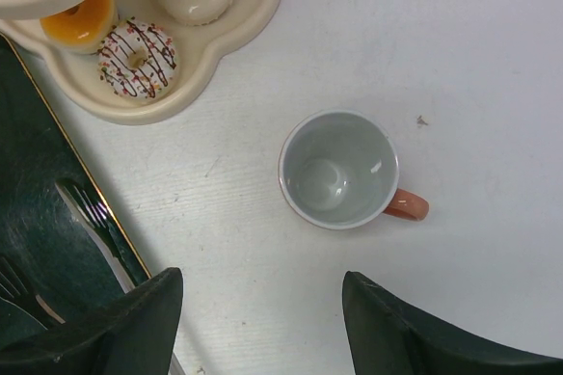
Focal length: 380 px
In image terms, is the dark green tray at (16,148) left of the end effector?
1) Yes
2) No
1)

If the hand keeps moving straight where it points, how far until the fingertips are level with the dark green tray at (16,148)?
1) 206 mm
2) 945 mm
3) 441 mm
1)

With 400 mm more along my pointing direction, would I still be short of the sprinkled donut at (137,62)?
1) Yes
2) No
2)

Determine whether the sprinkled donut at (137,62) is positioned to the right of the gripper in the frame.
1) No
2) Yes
1)

